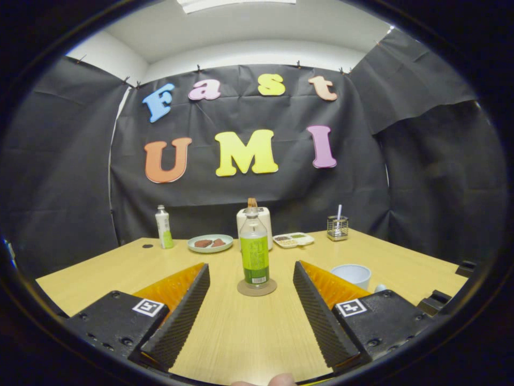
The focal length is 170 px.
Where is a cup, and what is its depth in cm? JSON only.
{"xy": [353, 272], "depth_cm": 23.4}
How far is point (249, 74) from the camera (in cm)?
91.0
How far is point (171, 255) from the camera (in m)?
0.569
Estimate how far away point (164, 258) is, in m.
0.534
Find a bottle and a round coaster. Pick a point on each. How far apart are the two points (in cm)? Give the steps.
Bottle: pixel (252, 235), depth ~ 35.0 cm
Round coaster: pixel (246, 290), depth ~ 33.1 cm
Difference across the image ~ 14.9 cm
Depth difference = 35.0 - 33.1 = 1.9 cm
Distance = sqrt(difference across the image**2 + depth difference**2) = sqrt(14.9**2 + 1.9**2) = 15.0 cm
